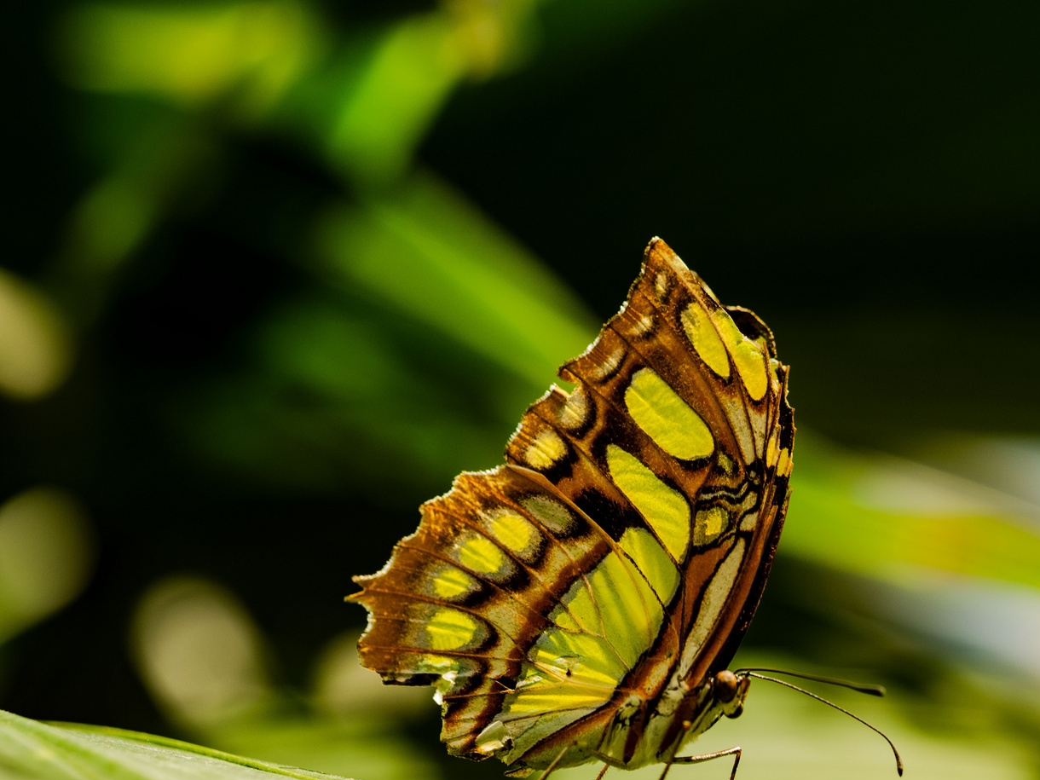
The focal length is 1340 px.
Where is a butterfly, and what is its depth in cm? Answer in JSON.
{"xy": [605, 547], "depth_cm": 12.9}
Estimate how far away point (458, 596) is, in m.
0.129
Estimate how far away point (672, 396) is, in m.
0.127
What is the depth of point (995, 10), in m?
0.181
